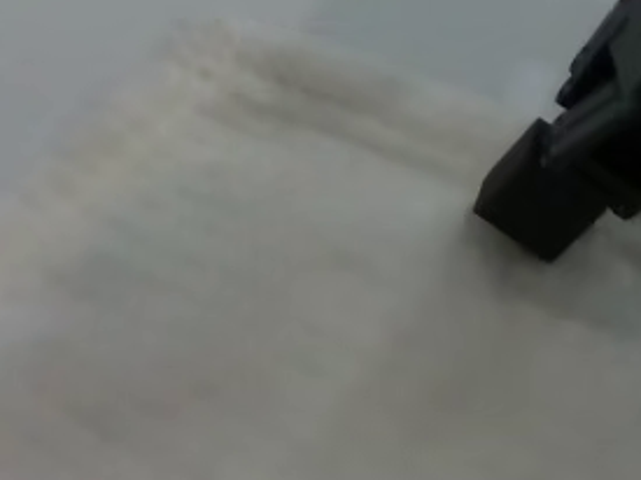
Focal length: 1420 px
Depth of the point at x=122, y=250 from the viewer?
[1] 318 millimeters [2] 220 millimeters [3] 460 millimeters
1

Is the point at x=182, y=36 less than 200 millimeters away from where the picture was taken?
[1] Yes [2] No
2

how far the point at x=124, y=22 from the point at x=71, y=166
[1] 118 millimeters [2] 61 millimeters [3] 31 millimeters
2

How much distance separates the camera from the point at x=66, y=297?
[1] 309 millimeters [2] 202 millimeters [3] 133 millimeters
1

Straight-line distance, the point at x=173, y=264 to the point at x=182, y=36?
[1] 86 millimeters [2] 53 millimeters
1

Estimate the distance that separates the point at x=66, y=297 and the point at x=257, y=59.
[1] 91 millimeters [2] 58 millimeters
1

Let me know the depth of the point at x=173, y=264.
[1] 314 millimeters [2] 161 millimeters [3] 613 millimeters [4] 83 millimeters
1

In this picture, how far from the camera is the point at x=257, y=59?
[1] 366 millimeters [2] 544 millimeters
1

